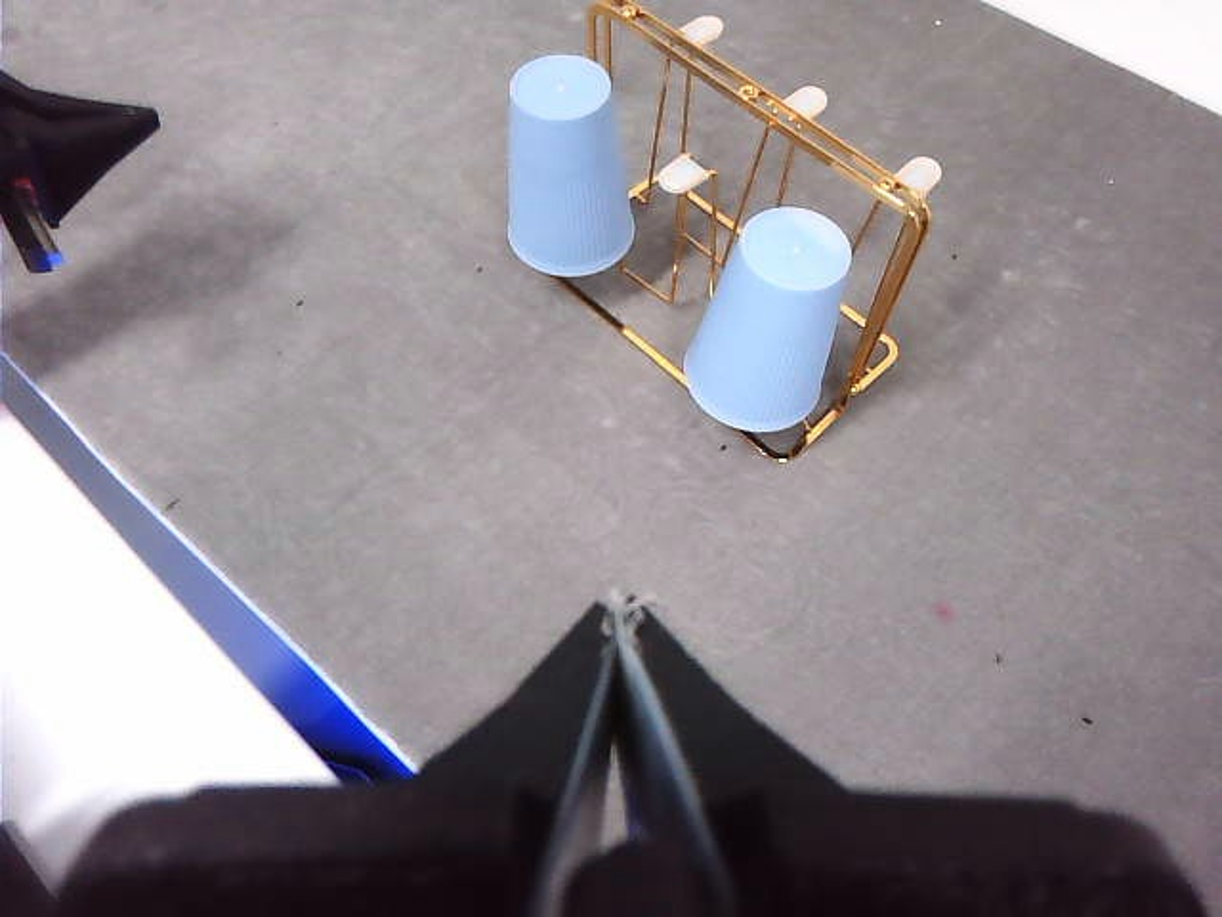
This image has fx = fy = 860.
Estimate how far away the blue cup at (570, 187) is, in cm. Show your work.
Actual size ≈ 12.2 cm
Edge pixels: (570, 56), (570, 276)
Size in the image = 276 - 56 = 220 px
Distance from the camera = focal length × actual size / size in the image = 860 × 12.2 / 220 = 47.7 cm
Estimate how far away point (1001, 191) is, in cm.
64.5
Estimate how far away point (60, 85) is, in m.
0.66
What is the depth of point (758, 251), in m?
0.42
